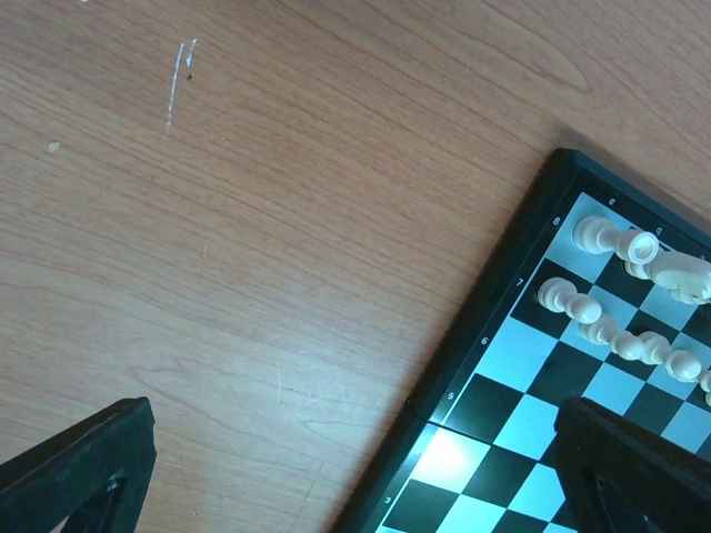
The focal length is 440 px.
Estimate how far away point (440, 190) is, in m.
0.197
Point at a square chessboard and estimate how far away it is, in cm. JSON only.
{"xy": [462, 463], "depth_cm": 22.3}
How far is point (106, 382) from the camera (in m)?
0.195
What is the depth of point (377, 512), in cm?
22.3
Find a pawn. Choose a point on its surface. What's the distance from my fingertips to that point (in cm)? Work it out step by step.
Where the fingertips would meet: at (354, 425), depth ≈ 9.5 cm
Pawn: at (559, 294), depth ≈ 19.4 cm
Ahead = object depth - fingertip depth = 19.4 - 9.5 = 9.9 cm
Right of the fingertips ≈ 9.3 cm
Down from the fingertips ≈ -2.3 cm
Distance = √(ahead² + right² + down²) = √(9.9² + 9.3² + (-2.3)²) = 13.8 cm
